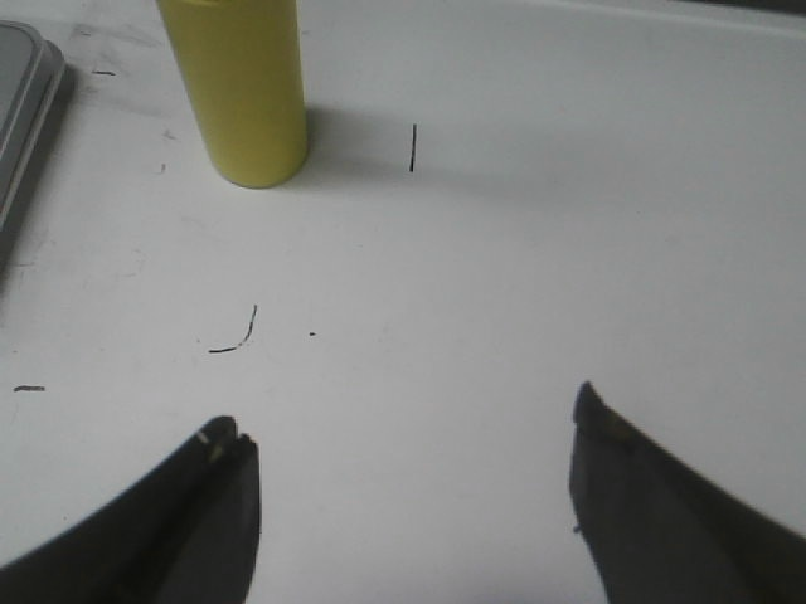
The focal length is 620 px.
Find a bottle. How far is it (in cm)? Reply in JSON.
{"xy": [236, 47], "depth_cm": 28.5}
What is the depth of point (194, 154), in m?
0.394
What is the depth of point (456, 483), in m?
0.325
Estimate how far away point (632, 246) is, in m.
0.394
